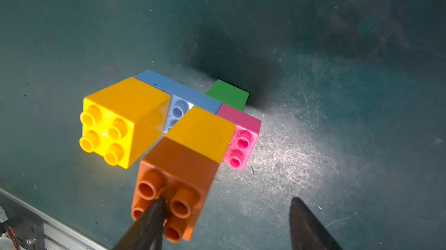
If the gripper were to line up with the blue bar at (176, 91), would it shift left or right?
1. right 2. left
2.
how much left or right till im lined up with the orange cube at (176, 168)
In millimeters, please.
left by 20 mm
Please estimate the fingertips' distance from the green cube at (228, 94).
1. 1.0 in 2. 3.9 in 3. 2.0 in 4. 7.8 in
2.
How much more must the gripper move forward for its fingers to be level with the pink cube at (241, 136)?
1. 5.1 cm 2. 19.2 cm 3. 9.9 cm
1.
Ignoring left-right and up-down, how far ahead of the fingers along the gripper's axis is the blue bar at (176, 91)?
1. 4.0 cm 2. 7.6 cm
2.
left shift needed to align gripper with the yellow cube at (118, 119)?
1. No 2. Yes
2.
